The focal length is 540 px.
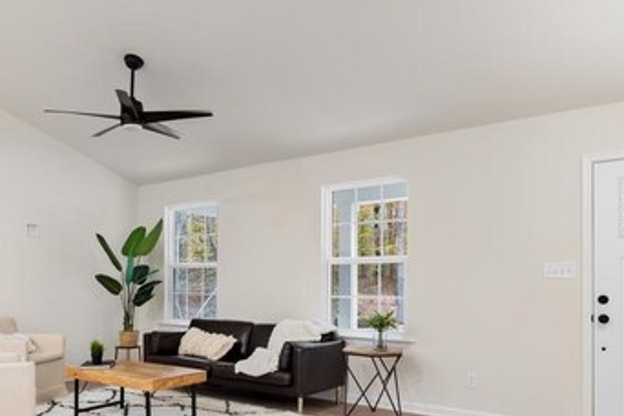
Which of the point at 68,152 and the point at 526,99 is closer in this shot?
the point at 526,99

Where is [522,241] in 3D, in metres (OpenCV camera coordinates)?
(1.67, 0.30, 4.64)

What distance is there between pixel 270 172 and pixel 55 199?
2.55 m

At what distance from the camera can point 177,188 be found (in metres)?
6.73

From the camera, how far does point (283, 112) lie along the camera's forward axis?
497 centimetres

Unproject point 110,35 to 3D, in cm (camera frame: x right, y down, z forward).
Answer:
(-159, -134, 422)

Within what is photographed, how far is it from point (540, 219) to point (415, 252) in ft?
3.43

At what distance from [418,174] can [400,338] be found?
1514mm

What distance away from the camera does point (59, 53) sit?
4525 millimetres

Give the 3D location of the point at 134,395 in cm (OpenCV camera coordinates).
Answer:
(-182, 191, 510)

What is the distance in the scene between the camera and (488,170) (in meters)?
4.85

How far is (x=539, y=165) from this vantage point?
4660 mm

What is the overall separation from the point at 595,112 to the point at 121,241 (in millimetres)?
5297

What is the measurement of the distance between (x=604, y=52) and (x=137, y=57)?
3.30 m

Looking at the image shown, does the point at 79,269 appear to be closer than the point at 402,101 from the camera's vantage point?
No

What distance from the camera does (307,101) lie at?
188 inches

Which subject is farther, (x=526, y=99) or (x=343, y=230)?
(x=343, y=230)

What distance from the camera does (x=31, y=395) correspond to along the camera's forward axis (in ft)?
10.7

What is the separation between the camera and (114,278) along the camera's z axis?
6.47 metres

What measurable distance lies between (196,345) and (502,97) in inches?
141

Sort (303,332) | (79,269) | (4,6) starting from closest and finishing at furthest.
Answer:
(4,6) < (303,332) < (79,269)

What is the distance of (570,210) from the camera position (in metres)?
4.49

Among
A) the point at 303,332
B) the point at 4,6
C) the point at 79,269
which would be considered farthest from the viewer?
the point at 79,269
